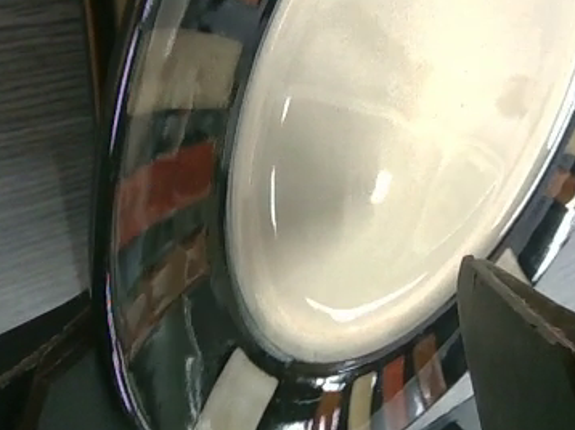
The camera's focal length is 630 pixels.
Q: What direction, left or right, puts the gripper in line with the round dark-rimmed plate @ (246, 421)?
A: left
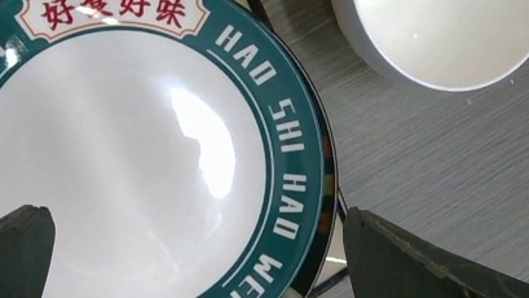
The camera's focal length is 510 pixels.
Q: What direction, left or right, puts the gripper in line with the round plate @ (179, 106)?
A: left
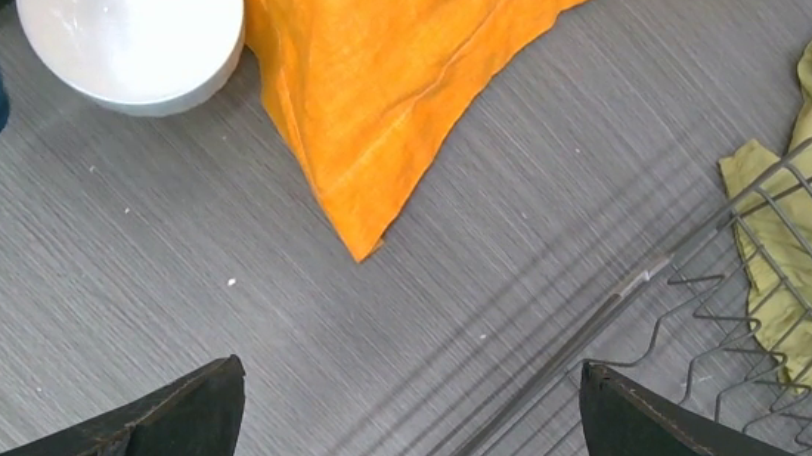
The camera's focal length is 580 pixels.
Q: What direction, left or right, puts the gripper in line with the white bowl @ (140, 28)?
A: left
